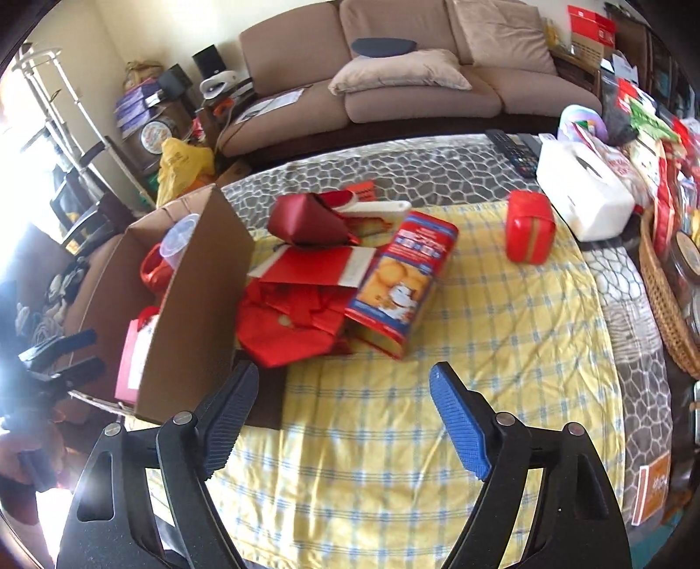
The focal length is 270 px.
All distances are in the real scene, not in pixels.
The spot at pixel (569, 335) from the spot at pixel (326, 510), distance?
Approximately 344 millimeters
If I'm looking through this camera, how far away is the spot at pixel (326, 510)?
Approximately 211 millimeters
Report the depth value at the spot at pixel (316, 381).
Approximately 301 millimeters
Of the spot at pixel (195, 105) and the spot at pixel (569, 335), which one is farther from the camera?
The spot at pixel (195, 105)
Camera distance of the spot at pixel (525, 229)?
Approximately 264 millimeters
From the camera, how far is the spot at pixel (320, 336)?
Approximately 290 millimeters
Depth reading at the spot at pixel (261, 304)?
Approximately 332 millimeters
